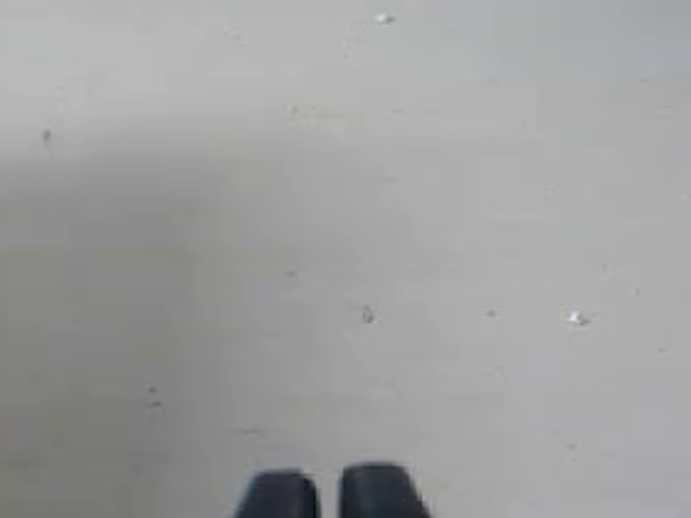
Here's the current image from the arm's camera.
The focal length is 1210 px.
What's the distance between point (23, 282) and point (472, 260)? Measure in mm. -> 159 mm
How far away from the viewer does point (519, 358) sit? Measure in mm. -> 391 mm
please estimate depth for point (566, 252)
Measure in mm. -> 438 mm
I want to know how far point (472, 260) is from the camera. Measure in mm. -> 435 mm
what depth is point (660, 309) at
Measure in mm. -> 412 mm
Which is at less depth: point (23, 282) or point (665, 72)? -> Point (23, 282)
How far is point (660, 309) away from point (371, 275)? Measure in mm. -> 98 mm
